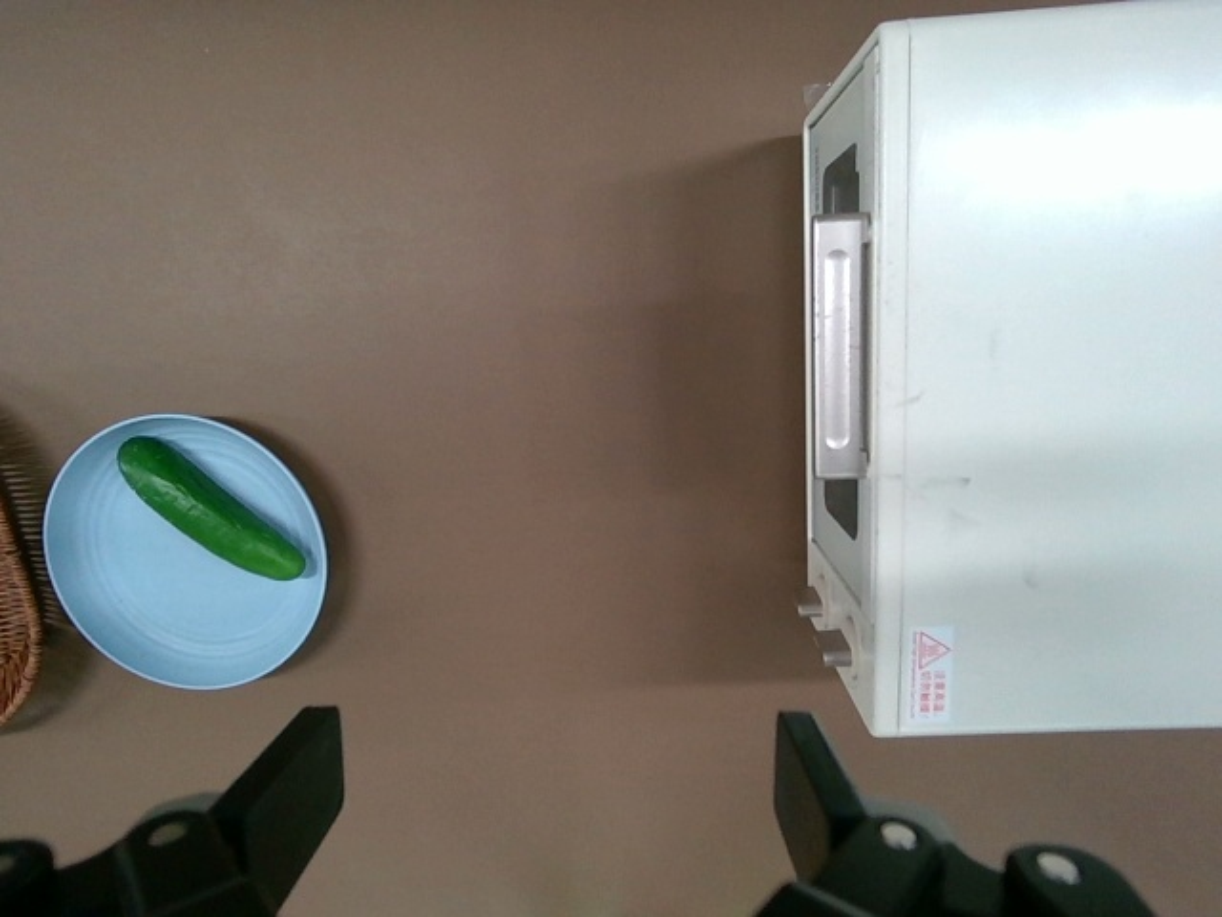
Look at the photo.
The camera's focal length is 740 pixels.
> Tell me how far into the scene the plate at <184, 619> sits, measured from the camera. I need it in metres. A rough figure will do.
approx. 0.60 metres
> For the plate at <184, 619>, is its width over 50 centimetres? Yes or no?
no
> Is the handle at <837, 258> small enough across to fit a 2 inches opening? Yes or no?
yes
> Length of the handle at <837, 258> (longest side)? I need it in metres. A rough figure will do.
approx. 0.13 metres
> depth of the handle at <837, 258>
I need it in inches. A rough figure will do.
approx. 15 inches
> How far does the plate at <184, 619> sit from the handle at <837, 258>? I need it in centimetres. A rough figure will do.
approx. 57 centimetres
